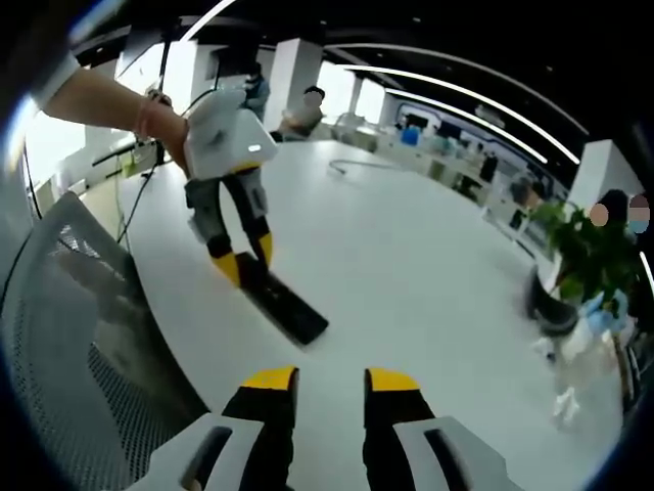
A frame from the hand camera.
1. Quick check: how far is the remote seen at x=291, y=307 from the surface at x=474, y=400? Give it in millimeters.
About 245 millimeters.
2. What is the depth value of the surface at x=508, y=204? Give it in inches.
I'd say 69.9 inches.
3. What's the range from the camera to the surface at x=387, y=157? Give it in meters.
Around 2.374 meters.
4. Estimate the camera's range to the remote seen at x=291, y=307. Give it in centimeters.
It's roughly 22.5 centimeters from the lens.
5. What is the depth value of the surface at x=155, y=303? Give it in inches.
7.8 inches.
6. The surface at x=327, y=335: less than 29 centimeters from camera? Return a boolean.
True
